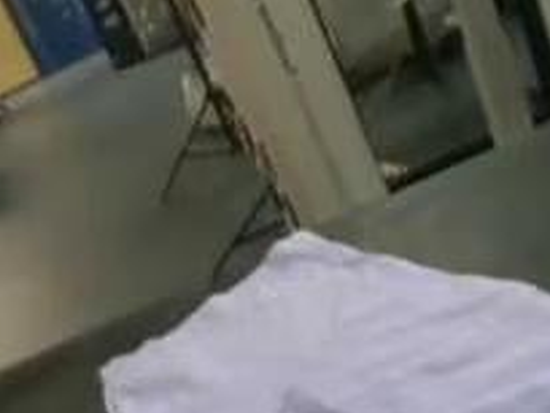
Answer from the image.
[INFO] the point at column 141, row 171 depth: 391.9 centimetres
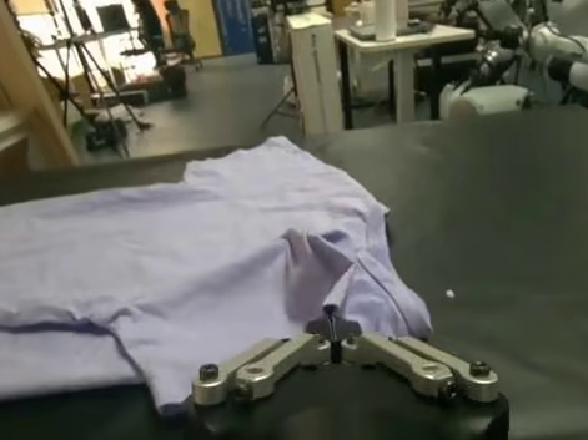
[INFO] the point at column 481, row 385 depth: 13.9 centimetres
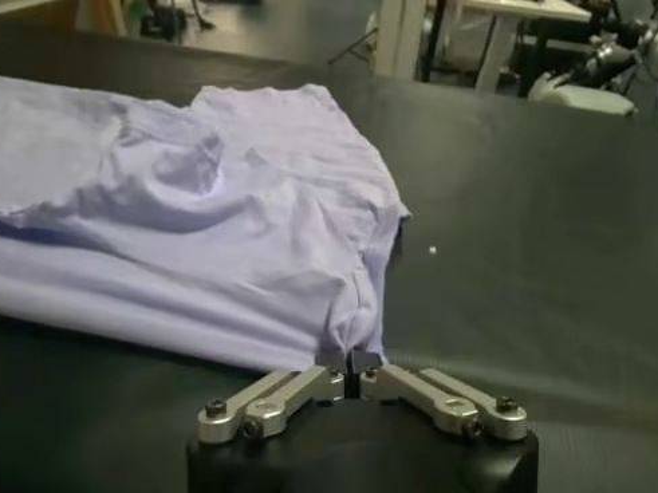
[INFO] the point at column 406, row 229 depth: 33.8 centimetres
